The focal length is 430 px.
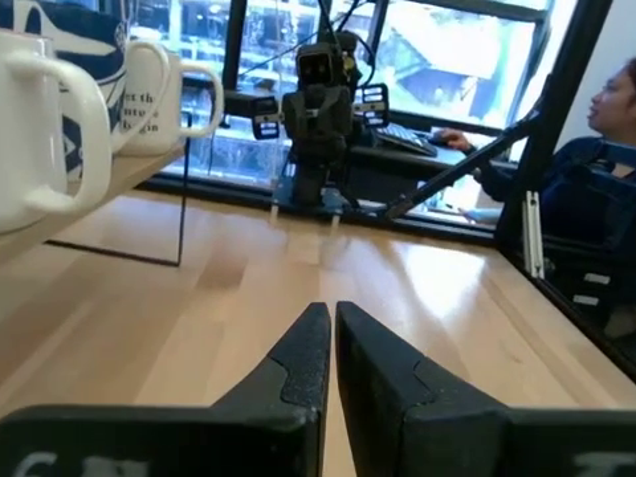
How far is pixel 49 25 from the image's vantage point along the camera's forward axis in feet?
0.77

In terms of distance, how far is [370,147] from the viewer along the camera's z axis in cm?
121.9

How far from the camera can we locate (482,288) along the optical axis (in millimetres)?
618

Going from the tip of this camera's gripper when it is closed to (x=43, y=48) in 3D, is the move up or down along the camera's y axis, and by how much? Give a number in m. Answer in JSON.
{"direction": "up", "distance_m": 0.104}

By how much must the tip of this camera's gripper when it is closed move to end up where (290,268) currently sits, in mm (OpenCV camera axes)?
(-39, 19, 452)

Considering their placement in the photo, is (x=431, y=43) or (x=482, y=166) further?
(x=431, y=43)

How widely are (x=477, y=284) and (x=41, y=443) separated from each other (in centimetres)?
64.9

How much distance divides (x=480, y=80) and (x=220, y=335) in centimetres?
343.9

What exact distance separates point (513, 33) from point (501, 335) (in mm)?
3349

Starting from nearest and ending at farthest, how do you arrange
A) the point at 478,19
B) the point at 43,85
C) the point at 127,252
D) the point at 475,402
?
1. the point at 475,402
2. the point at 43,85
3. the point at 127,252
4. the point at 478,19

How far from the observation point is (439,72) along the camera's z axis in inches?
129.63

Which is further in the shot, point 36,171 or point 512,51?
point 512,51

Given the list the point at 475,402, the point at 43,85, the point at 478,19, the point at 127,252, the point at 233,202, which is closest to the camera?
the point at 475,402

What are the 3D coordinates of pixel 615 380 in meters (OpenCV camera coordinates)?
(0.306, 0.147, 0.458)

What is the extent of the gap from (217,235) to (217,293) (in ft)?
0.56

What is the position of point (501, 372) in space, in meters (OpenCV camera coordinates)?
(0.180, 0.133, 0.433)

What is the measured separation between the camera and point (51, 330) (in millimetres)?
355

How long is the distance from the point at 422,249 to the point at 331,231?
0.15 meters

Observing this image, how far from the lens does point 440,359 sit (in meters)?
0.43

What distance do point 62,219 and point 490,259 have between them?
0.67 metres

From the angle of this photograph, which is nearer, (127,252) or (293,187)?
(127,252)

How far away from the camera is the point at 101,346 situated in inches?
13.80

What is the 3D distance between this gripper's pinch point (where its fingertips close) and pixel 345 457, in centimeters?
22.9

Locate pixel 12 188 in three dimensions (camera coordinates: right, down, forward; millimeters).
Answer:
(-136, -22, 180)

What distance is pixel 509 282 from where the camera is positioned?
25.70 inches

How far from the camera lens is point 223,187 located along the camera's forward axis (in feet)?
2.58

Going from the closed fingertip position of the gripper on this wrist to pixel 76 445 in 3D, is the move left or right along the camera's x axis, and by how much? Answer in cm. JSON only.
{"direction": "left", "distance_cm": 2.3}
